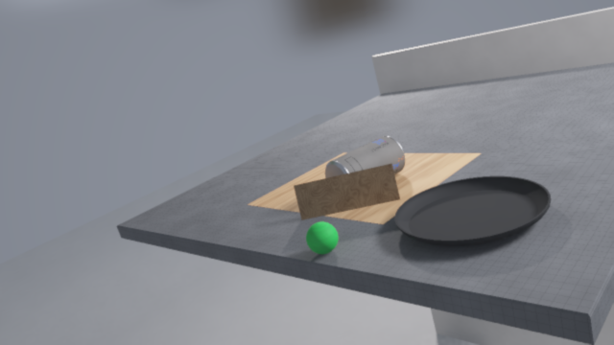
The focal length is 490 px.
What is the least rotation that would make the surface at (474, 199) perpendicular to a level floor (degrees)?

90

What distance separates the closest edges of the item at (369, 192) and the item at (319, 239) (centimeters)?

10.4

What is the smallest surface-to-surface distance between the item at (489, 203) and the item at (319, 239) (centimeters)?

7.2

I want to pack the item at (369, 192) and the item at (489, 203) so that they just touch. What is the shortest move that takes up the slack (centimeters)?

4.7

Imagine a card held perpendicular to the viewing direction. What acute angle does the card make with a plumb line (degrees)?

16

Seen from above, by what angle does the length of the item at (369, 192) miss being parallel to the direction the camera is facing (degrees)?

78

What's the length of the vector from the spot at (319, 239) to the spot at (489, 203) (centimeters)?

21.5

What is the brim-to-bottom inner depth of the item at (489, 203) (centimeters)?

1.4

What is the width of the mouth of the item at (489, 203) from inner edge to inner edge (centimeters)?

17.4

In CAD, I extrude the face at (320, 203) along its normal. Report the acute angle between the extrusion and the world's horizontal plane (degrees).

14

